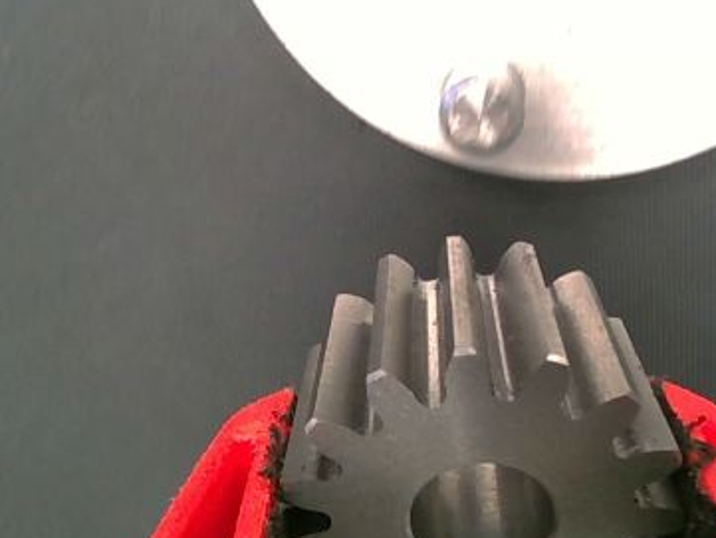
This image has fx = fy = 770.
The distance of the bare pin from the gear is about eight centimetres.
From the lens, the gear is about nine centimetres away.
